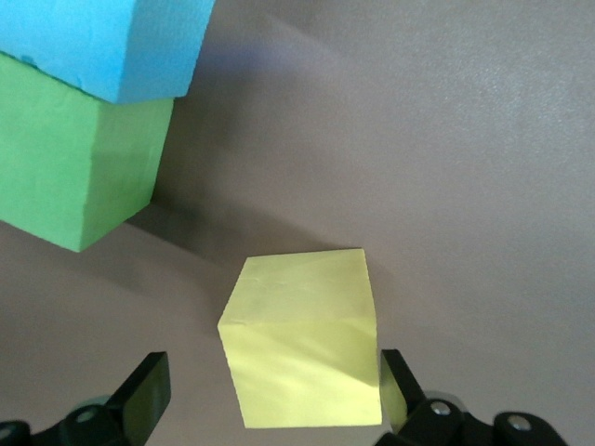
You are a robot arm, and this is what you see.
Getting the TCP in line with the yellow block at 302,345 takes 12 millimeters right and 13 millimeters up.
The distance from the fingertips to the green block at 74,167 is 112 millimeters.
Relative to where the jaws point in the wrist view, the light blue block at 122,42 is 121 millimeters up.
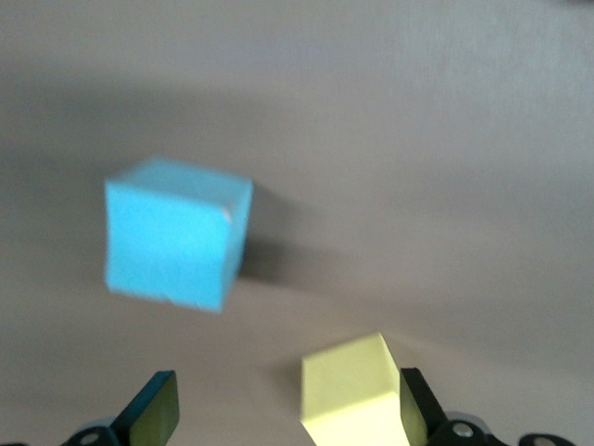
Getting the TCP in line with the yellow foam cube at 353,404 takes 36 millimeters right and 55 millimeters down.
